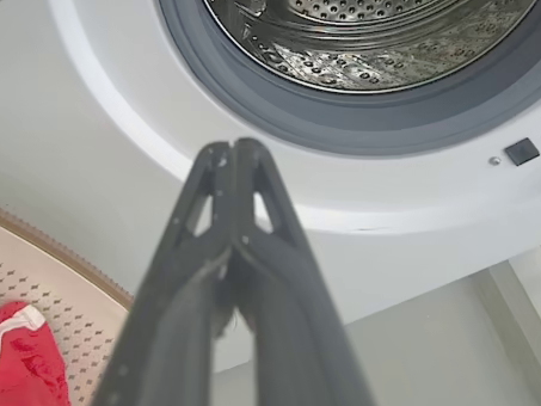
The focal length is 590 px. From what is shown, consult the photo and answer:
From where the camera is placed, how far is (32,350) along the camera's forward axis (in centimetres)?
52.2

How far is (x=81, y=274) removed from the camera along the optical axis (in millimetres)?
521

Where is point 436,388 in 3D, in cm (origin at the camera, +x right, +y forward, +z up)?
(34.4, 130.1, -38.4)

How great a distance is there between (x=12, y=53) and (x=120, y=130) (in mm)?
108

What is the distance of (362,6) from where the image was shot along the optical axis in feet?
2.677

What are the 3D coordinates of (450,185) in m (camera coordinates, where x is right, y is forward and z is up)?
(0.162, 0.541, 0.016)

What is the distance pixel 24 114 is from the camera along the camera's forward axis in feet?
1.638

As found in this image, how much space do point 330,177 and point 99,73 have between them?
0.225 metres

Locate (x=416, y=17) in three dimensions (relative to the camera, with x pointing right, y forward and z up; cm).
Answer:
(20.5, 81.0, 26.1)

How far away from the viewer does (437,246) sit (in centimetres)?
56.9

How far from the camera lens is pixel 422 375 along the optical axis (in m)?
1.275

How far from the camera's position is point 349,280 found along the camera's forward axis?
2.020 feet

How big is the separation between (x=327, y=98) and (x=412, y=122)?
0.257 ft

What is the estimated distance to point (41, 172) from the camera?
1.796 ft

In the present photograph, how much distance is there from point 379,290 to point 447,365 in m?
0.854

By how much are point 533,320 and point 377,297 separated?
1.518m

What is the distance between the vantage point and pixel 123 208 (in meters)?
0.571
